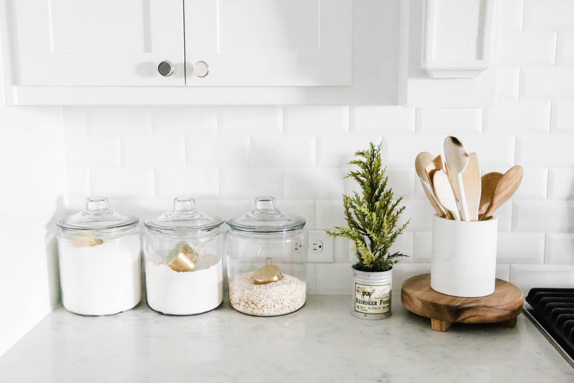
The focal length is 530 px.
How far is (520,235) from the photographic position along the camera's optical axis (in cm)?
146

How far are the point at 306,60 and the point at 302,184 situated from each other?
0.43 meters

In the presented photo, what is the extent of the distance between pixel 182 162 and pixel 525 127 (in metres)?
0.94

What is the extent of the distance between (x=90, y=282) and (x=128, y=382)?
37 centimetres

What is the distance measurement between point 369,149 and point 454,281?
1.37ft

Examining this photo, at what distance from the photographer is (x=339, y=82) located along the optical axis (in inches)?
45.5

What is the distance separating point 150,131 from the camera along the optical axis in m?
1.46

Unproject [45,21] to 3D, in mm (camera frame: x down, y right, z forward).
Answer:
(-369, -525, 1142)

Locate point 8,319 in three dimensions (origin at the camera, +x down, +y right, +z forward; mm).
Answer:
(285, -620, 1173)

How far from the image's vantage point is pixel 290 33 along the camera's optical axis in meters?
1.13

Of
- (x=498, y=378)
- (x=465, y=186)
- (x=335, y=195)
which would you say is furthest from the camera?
(x=335, y=195)

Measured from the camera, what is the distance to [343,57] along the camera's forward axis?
3.76ft

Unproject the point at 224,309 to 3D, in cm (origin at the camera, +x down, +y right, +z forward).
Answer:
(31, -16, 138)

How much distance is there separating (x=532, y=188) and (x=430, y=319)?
48 centimetres

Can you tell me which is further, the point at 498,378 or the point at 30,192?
the point at 30,192

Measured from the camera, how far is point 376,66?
1166 millimetres

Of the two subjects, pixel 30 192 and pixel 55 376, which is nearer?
pixel 55 376

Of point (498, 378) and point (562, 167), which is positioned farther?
point (562, 167)

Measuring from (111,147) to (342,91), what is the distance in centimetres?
69

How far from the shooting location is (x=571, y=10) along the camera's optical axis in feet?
4.45

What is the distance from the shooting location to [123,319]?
4.34 ft

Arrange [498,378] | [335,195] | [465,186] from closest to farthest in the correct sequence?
[498,378]
[465,186]
[335,195]

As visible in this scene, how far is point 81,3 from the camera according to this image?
44.6 inches
